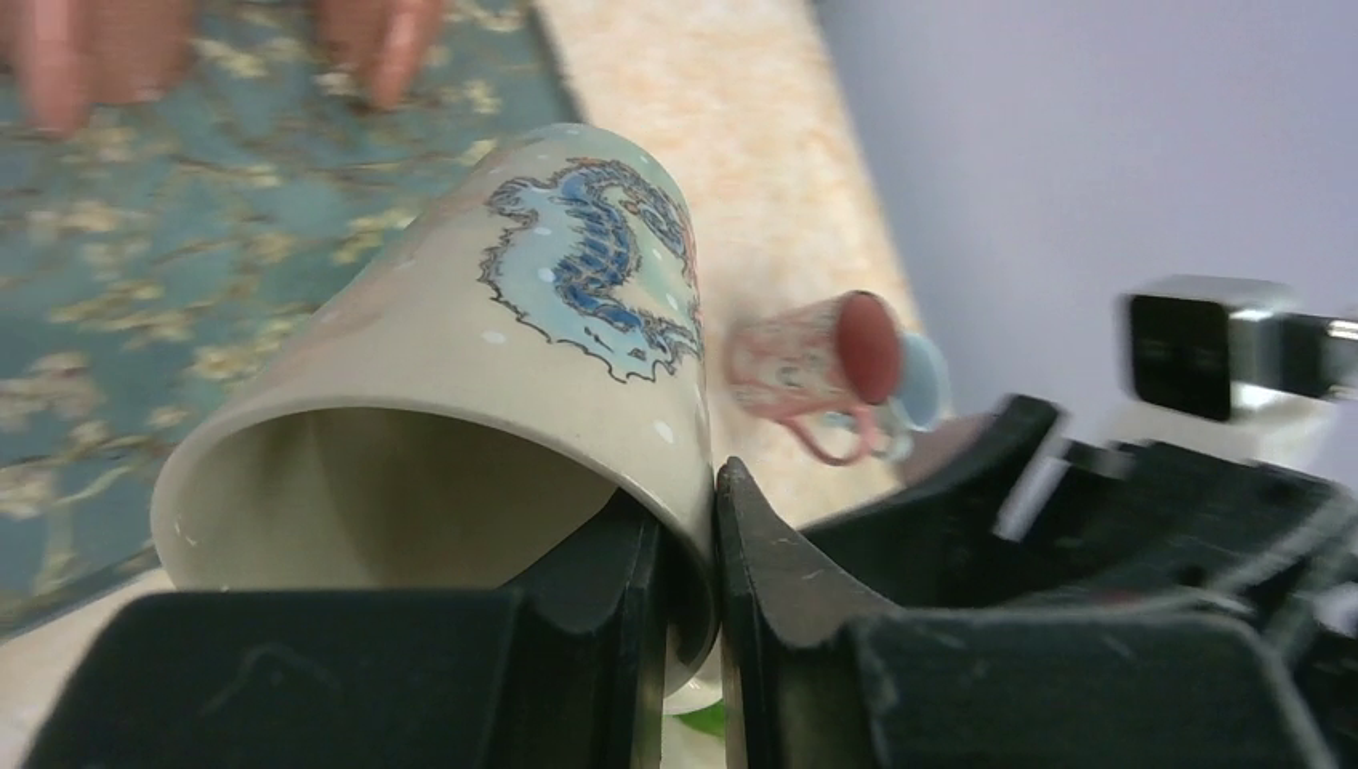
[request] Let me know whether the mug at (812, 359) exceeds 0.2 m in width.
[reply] no
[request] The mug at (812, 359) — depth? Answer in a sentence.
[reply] The photo places the mug at (812, 359) at a depth of 0.507 m.
